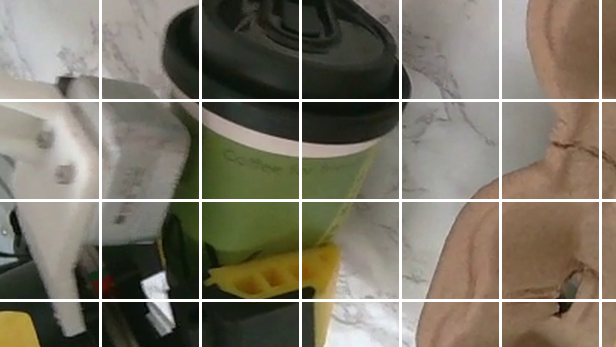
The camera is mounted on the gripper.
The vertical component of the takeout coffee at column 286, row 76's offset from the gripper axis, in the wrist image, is 1.1 cm up.
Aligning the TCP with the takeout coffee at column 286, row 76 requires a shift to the left.
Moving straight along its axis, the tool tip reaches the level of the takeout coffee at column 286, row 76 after 9.1 cm.
